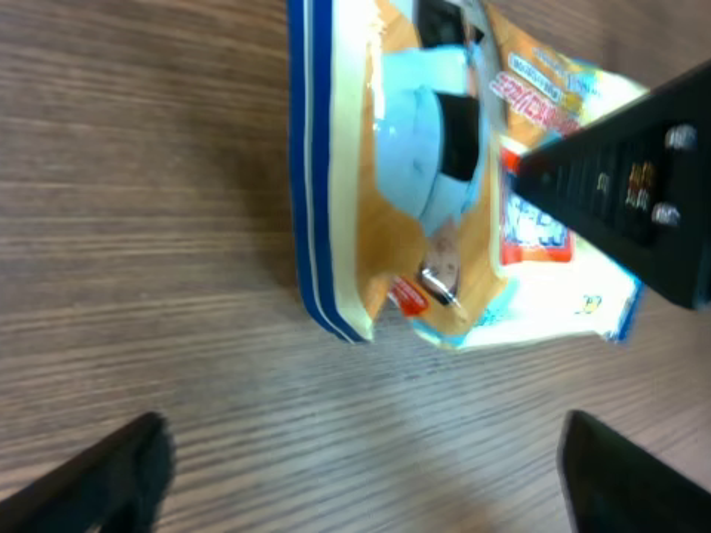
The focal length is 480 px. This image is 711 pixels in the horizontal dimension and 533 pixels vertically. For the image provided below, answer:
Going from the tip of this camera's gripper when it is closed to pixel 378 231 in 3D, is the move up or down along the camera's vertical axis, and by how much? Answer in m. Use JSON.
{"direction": "up", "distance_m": 0.044}

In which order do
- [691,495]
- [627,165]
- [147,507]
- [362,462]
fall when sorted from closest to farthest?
[691,495] < [147,507] < [627,165] < [362,462]

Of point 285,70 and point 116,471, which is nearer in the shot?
point 116,471

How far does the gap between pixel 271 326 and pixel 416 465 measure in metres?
0.112

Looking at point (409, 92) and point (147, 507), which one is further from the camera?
point (409, 92)

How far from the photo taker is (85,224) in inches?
5.08

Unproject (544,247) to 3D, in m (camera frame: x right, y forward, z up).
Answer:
(0.072, 0.180, 0.007)

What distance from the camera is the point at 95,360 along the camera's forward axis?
5.47 inches

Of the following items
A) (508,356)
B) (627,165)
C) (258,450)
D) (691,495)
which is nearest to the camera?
(691,495)

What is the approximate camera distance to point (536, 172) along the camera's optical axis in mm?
162

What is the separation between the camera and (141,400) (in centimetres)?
14.9

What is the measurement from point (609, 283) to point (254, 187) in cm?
16.0

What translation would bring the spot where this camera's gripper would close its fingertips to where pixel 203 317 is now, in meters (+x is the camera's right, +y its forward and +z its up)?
(-0.049, 0.058, 0.018)

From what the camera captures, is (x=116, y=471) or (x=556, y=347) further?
(x=556, y=347)

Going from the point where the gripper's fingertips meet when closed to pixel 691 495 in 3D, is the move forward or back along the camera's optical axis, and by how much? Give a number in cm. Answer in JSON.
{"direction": "back", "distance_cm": 3.4}

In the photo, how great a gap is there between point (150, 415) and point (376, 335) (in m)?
0.113

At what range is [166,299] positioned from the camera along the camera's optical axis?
0.478ft

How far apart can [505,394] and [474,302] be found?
11.1 centimetres

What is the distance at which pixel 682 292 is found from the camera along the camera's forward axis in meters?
0.126

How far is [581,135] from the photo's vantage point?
0.490ft

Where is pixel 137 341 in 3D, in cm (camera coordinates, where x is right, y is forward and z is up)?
(-6.5, 14.4, -2.2)

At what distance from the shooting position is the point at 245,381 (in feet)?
0.547

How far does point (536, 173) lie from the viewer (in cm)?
16.2

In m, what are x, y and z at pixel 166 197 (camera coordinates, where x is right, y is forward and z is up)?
(-0.054, 0.138, 0.020)

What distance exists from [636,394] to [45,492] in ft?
1.226

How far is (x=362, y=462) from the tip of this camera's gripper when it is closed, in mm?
123

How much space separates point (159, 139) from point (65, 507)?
9.7 cm
